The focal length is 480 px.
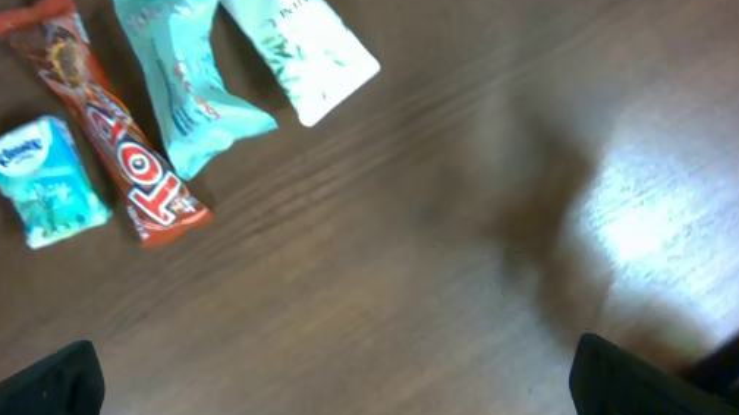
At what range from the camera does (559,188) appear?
15.66 inches

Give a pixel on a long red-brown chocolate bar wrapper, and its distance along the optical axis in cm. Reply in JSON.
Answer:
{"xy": [103, 122], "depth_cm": 29.2}

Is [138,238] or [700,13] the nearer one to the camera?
[138,238]

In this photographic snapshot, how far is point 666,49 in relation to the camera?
0.402 m

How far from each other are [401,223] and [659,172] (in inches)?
9.00

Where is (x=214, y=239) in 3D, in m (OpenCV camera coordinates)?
(-0.114, 0.024, 0.345)

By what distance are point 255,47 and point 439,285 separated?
227mm

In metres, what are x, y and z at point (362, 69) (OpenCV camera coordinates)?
(-0.005, -0.097, 0.334)

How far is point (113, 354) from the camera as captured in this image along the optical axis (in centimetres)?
34.0

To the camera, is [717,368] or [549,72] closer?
[549,72]

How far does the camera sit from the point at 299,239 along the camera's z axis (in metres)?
0.358

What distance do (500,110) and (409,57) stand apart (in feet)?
0.274

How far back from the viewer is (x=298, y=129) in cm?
34.8

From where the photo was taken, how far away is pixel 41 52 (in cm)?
27.8

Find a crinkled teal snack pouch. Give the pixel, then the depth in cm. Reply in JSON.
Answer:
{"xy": [186, 71], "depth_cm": 27.0}

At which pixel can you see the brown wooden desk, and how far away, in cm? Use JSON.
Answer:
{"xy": [458, 296], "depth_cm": 39.2}

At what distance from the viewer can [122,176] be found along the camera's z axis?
0.302 m

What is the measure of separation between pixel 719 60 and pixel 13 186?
0.546 meters

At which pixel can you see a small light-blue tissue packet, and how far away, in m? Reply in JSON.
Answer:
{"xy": [43, 184], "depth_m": 0.285}

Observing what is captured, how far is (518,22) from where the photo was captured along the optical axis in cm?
37.2

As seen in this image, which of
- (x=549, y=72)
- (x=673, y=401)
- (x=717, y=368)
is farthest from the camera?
(x=717, y=368)
